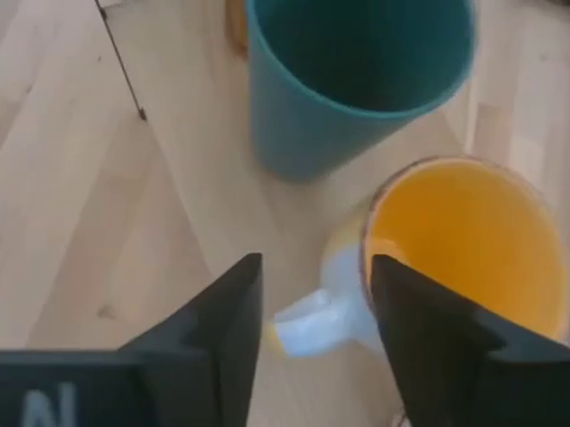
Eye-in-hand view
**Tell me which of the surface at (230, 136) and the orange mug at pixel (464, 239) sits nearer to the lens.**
The orange mug at pixel (464, 239)

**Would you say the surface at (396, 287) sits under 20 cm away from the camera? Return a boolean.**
True

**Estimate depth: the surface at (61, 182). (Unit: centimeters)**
35.2 cm

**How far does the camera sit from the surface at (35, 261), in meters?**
0.335 m

